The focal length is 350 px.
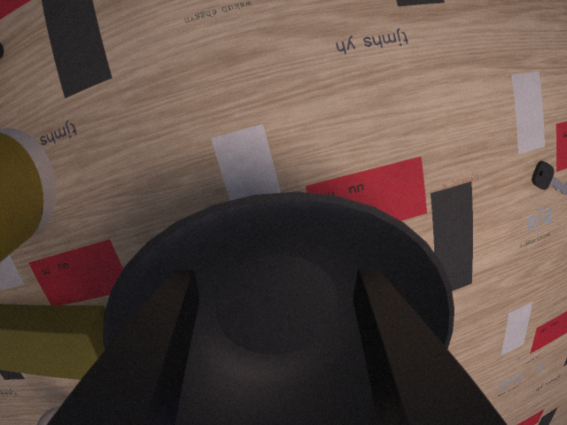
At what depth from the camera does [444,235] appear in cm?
20.4

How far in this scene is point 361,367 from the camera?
8.15 inches

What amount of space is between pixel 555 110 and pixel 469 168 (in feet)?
0.284

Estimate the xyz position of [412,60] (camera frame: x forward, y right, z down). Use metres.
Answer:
(0.166, 0.069, -0.081)

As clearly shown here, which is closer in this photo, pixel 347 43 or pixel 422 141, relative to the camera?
pixel 347 43

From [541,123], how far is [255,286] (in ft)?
0.707

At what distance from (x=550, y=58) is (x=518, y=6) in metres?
0.042

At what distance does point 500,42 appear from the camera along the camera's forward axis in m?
0.165

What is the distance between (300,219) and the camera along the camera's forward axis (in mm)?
168

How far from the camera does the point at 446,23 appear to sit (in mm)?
160

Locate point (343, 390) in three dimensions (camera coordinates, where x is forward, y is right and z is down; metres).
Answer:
(0.208, 0.040, 0.117)

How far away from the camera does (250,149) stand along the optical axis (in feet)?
0.575

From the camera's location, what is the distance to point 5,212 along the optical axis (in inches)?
4.82

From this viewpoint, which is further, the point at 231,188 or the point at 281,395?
the point at 281,395

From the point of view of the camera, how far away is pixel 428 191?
0.193 meters

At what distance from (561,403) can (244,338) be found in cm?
46.0
